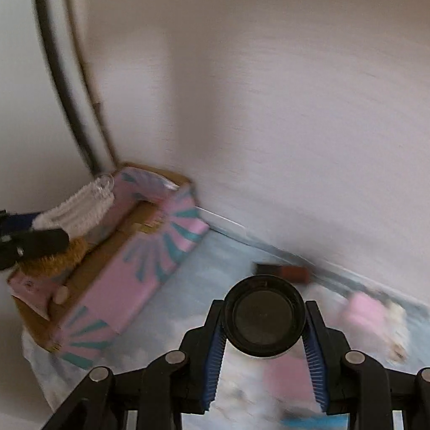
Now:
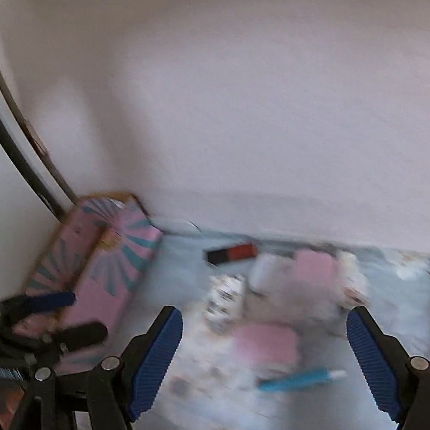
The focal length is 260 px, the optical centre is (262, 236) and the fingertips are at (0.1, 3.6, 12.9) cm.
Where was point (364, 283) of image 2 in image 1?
[407, 340]
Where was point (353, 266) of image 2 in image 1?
[401, 321]
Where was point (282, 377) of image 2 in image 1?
[308, 415]
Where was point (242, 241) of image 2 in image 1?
[295, 264]
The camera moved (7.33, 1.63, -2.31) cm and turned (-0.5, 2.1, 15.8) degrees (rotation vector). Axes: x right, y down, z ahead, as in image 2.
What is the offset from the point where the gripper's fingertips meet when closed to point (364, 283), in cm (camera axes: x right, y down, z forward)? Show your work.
In image 1: (407, 340)
Lens distortion: too large to triangulate
Estimated depth: about 29.6 cm
Right of the camera: about 12.4 cm
Down from the camera: about 5.8 cm
Offset = (right, down, depth) - fingertips = (12.4, 5.8, 29.6) - (0.1, 3.6, 12.9) = (12.3, 2.2, 16.7) cm
Between the fingers? no
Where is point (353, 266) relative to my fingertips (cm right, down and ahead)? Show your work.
In image 1: (401, 321)
Lens distortion: too large to triangulate
Estimated depth: about 30.8 cm
Right of the camera: about 11.3 cm
Down from the camera: about 3.8 cm
Offset = (right, down, depth) - fingertips = (11.3, 3.8, 30.8) - (0.1, 3.6, 12.9) = (11.2, 0.2, 17.9) cm
Between the fingers? no
